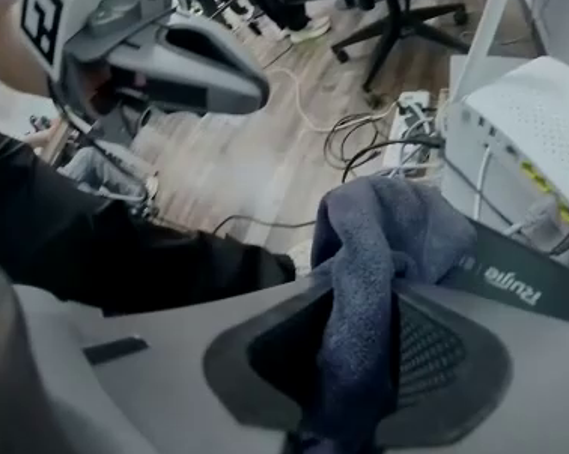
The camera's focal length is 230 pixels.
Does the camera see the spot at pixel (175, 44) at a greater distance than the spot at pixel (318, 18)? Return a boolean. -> False
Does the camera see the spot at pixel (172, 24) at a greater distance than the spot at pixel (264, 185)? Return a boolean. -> False
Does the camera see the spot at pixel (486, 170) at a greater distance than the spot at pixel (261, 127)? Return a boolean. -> False
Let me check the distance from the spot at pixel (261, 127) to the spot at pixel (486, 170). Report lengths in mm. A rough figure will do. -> 1024 millimeters.
